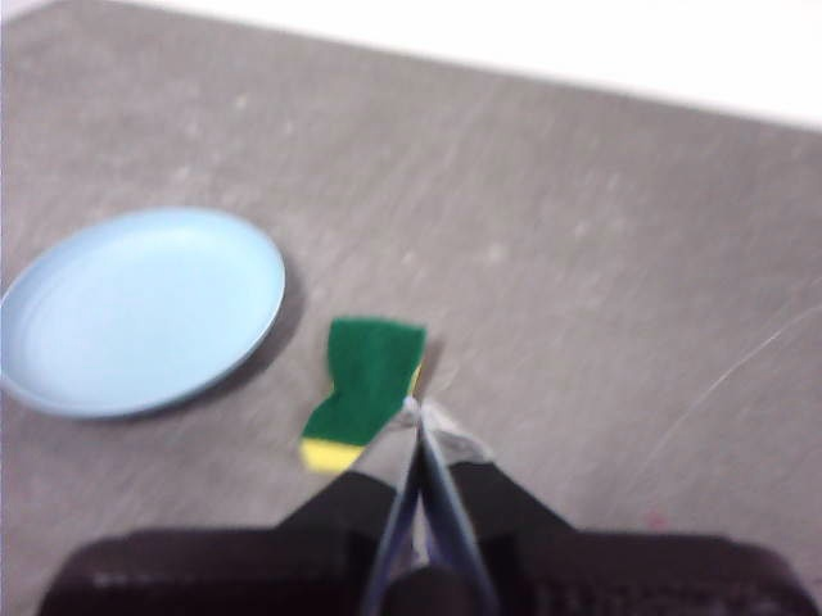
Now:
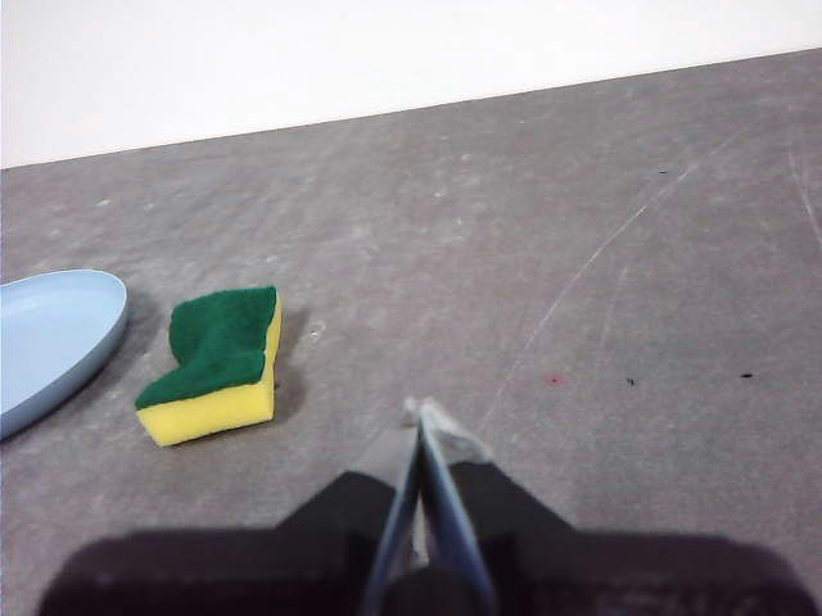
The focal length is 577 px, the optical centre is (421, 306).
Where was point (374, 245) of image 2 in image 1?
[509, 279]
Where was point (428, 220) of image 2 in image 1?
[566, 264]
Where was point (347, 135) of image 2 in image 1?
[493, 96]
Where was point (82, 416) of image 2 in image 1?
[238, 395]
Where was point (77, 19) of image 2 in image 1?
out of view
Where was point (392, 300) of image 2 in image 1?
[522, 361]
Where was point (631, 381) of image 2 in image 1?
hidden
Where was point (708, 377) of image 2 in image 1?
[789, 567]
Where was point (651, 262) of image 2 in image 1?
[771, 410]
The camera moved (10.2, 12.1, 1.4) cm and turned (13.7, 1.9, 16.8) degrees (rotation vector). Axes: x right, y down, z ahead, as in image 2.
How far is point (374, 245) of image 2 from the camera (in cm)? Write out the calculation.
Match in image 1: (509, 279)
Lens distortion: small
With the camera's turn undone = (509, 279) rotated by (-13.7, -1.9, -16.8) degrees = (499, 394)
Shift in y = 394 - 245 = 149 px
Pixels from centre = 394 - 306 = 88 px
Depth = (focal length · move down - pixels from centre · move ahead) / shift = (577 · 12.1 - 88 · 1.4) / 149 = (6981.7 - 123.2) / 149 = 6858.5 / 149 = 46.0 cm
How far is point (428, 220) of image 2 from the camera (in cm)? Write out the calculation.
Match in image 1: (566, 264)
Lens distortion: small
With the camera's turn undone = (566, 264) rotated by (-13.7, -1.9, -16.8) degrees = (548, 363)
Shift in y = 363 - 220 = 143 px
Pixels from centre = 363 - 306 = 57 px
Depth = (focal length · move down - pixels from centre · move ahead) / shift = (577 · 12.1 - 57 · 1.4) / 143 = (6981.7 - 79.8) / 143 = 6901.9 / 143 = 48.3 cm
